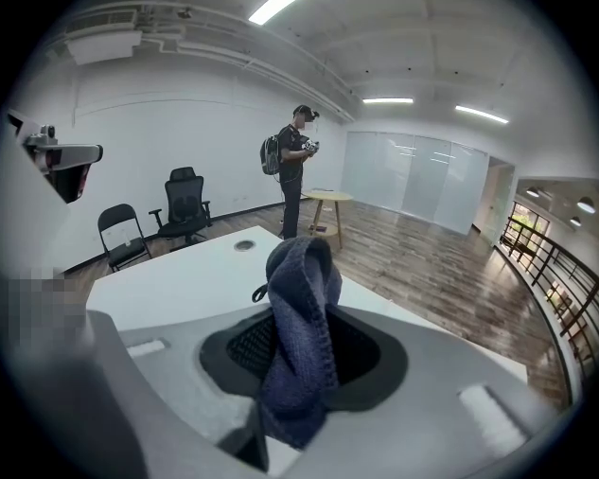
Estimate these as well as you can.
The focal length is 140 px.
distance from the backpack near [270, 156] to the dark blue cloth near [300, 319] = 58 inches.
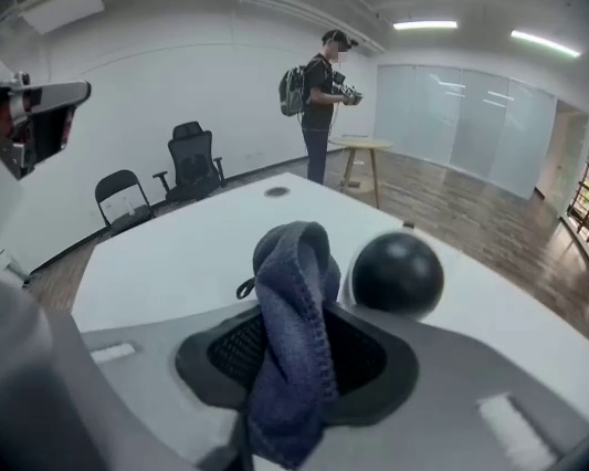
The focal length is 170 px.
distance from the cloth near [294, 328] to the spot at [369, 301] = 2 inches.
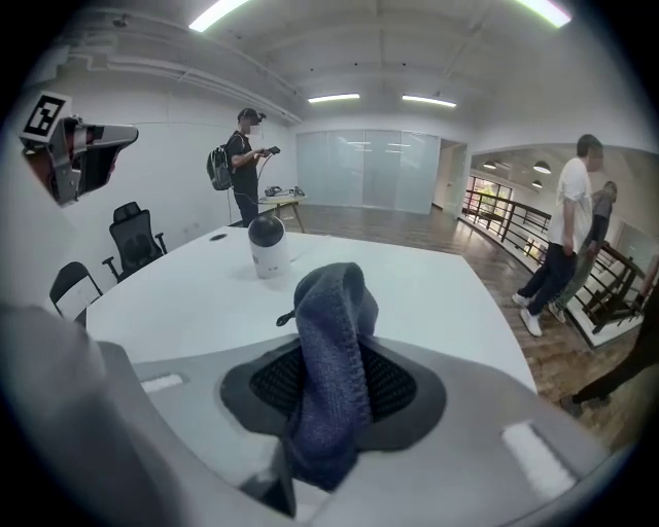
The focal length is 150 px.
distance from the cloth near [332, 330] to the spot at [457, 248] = 106 inches.
